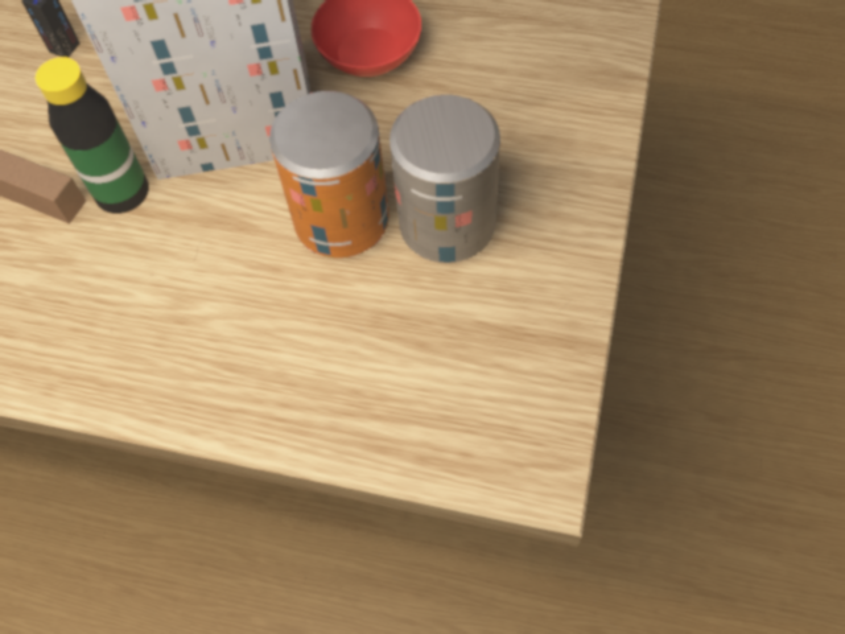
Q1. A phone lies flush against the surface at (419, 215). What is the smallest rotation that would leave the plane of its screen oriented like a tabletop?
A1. ~90 degrees

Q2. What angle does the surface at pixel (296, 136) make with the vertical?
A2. ~90 degrees

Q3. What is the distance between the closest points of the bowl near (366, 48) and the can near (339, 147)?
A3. ~8.7 centimeters

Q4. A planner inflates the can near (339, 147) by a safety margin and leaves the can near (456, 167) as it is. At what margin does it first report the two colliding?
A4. ~0.8 centimeters

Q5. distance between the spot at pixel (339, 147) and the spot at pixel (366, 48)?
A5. ~21.6 centimeters

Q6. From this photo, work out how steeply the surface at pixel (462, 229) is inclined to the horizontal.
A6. ~90 degrees

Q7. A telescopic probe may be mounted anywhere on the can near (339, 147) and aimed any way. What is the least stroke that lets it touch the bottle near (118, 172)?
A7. ~12.1 centimeters

